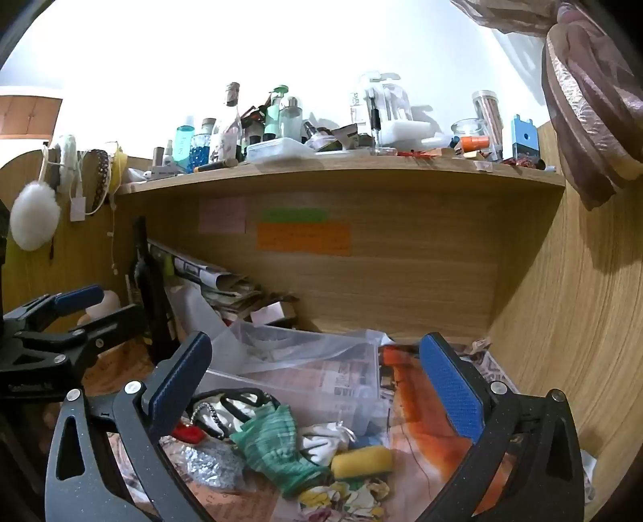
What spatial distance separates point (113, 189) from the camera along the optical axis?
351 mm

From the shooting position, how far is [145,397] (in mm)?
58

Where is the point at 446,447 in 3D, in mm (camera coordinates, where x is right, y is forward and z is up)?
(165, 216, -229)

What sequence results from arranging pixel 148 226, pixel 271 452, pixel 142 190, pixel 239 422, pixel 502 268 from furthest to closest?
pixel 148 226 → pixel 502 268 → pixel 142 190 → pixel 239 422 → pixel 271 452

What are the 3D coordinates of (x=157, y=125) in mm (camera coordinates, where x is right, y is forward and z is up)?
(-504, 580, 452)

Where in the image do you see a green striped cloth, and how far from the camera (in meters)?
[277, 442], 0.202 meters

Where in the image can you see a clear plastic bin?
[306, 374]

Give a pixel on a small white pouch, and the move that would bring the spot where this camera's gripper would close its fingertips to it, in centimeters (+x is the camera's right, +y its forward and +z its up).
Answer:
(326,438), offset (1.0, 8.0, -13.9)

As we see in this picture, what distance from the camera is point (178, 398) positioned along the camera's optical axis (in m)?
0.071

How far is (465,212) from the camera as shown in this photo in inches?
15.98

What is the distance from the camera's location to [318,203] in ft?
1.601

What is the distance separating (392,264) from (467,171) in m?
0.272

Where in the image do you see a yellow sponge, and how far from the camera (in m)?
[362,462], 0.187 m

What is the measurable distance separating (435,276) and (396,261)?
8.6 centimetres

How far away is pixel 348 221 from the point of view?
47.9 cm

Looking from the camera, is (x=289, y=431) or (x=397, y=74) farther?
(x=397, y=74)

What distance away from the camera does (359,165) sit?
0.251 m

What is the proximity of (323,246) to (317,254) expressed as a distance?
2.1 centimetres

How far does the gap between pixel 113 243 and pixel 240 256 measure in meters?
0.302

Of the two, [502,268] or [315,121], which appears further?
[315,121]

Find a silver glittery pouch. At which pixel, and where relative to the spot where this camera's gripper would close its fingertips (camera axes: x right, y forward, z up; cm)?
(213,462), offset (-10.6, 5.2, -16.7)

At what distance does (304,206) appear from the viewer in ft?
1.633
